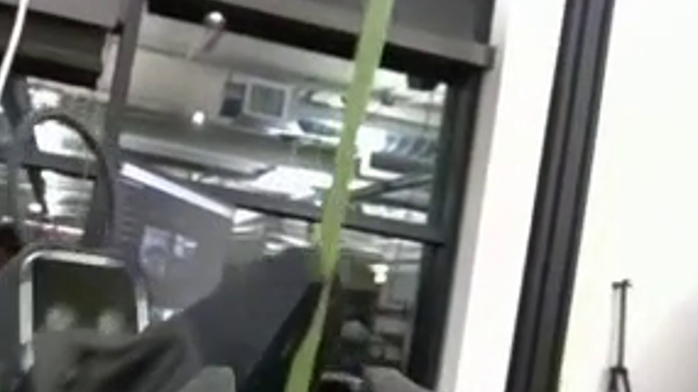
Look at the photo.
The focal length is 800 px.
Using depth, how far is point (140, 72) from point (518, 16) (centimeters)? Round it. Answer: 168 centimeters
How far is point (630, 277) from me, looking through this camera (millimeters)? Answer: 3681 millimeters
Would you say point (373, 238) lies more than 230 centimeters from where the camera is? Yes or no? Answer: yes
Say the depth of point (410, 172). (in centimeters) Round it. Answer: 371 centimeters
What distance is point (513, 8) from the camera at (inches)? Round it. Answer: 146 inches
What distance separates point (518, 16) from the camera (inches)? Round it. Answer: 146 inches
